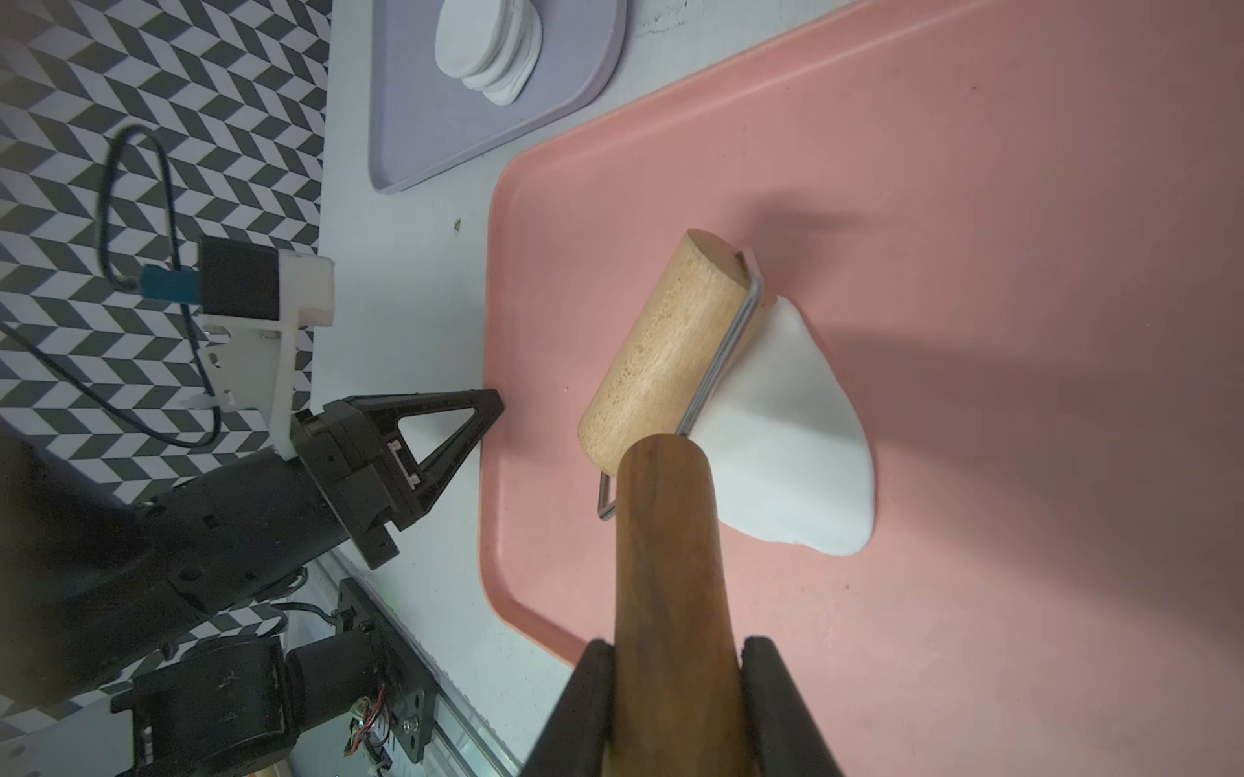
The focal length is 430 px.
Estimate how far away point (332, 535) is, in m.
0.225
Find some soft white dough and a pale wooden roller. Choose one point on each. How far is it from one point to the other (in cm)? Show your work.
Soft white dough: pixel (779, 432), depth ~ 17.7 cm
Pale wooden roller: pixel (654, 376), depth ~ 16.7 cm
Gap across the image ~ 5.5 cm
Depth gap = 17.7 - 16.7 = 1.0 cm
Straight-line distance = sqrt(gap across the image**2 + depth gap**2) = sqrt(5.5**2 + 1.0**2) = 5.6 cm
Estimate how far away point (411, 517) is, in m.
0.234
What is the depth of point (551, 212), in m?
0.264
